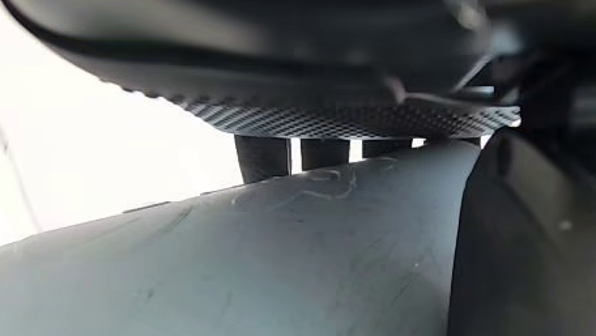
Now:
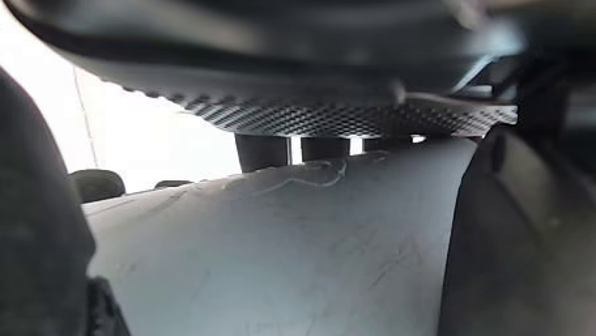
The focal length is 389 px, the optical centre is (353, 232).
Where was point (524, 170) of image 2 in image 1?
on the gripper
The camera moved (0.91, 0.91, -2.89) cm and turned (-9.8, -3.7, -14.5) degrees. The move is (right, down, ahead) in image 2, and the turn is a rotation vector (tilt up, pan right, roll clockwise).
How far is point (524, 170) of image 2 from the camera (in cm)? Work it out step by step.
Same point in image 1: it moves with the camera, so can't triangulate
Depth: about 5.3 cm
